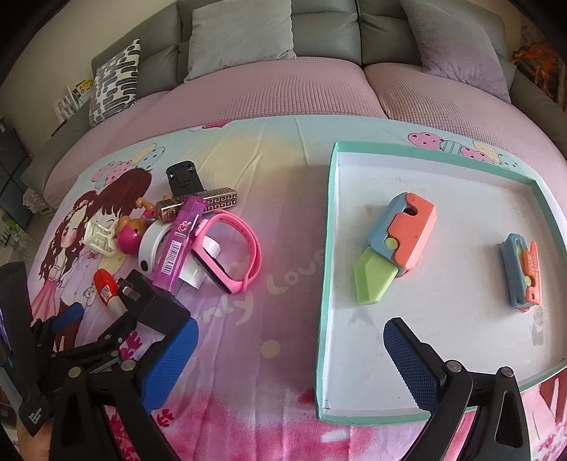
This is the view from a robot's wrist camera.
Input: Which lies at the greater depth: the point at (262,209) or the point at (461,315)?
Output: point at (262,209)
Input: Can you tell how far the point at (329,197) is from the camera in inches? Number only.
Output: 6.7
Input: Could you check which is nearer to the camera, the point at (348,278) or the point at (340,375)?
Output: point at (340,375)
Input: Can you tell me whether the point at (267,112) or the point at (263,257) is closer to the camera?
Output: point at (263,257)
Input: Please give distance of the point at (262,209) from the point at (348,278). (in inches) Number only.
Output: 4.1
